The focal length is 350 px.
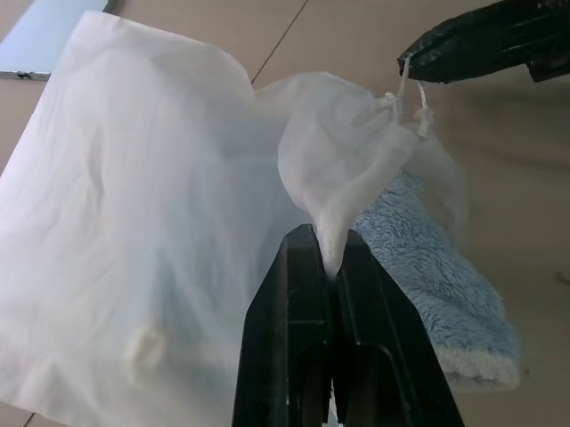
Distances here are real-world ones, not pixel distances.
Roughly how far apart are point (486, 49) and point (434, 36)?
2.6 centimetres

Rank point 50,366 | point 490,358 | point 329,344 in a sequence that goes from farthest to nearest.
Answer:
point 50,366
point 490,358
point 329,344

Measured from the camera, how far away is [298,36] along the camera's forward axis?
0.883ft

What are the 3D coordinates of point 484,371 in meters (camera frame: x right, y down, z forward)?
(0.051, 0.040, 0.089)

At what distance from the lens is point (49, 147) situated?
190 mm

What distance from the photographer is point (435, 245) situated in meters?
0.11

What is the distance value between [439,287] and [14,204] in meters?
0.22

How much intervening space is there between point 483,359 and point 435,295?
22 millimetres

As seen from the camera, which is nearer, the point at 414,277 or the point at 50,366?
the point at 414,277

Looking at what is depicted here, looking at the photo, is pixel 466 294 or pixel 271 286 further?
pixel 466 294

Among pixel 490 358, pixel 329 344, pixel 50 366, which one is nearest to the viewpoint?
pixel 329 344

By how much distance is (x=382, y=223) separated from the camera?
12.0 centimetres

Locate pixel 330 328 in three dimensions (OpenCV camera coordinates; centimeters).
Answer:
(0.8, 2.0, 6.0)

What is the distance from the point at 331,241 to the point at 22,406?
17.9 centimetres

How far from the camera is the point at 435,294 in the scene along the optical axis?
0.350 ft

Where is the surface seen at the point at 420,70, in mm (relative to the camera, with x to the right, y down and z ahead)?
(74, -79, 192)

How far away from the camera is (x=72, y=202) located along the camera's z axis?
0.18 m

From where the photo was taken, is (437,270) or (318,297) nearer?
(318,297)

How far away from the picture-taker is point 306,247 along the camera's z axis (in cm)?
7.3

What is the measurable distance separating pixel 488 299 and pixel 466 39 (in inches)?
5.37

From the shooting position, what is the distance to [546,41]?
0.17 meters

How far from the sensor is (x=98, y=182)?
0.557 feet

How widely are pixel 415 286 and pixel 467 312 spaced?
0.02m
